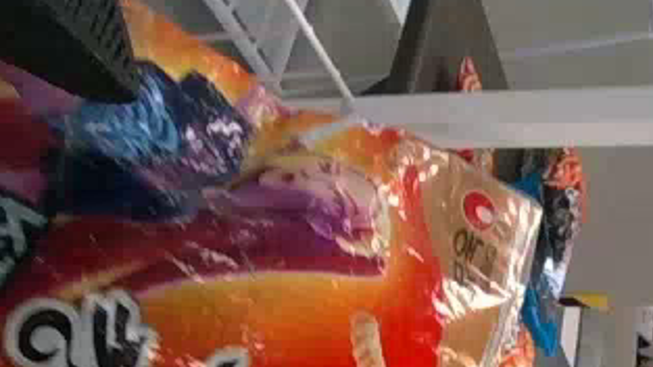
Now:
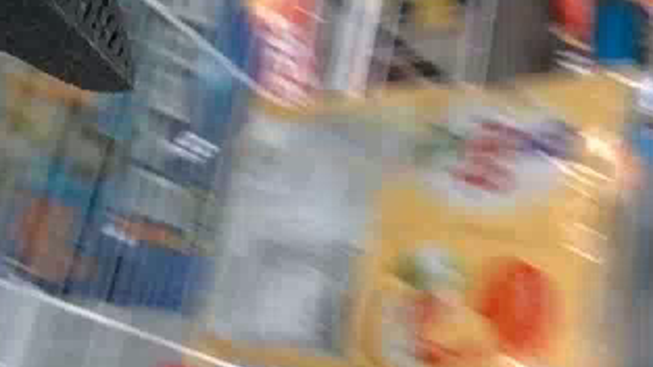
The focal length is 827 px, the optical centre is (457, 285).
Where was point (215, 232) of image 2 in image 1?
out of view
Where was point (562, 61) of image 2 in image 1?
hidden
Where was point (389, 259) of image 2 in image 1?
out of view
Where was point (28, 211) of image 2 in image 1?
out of view
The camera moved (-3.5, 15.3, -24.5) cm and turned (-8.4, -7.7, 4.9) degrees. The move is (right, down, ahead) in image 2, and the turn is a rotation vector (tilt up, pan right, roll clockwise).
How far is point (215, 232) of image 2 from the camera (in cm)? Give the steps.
Match in image 1: out of view, so can't triangulate
Depth by eye: about 44.5 cm
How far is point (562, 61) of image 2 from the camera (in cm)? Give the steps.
Match in image 1: hidden, so can't triangulate
Depth by eye: about 137.3 cm
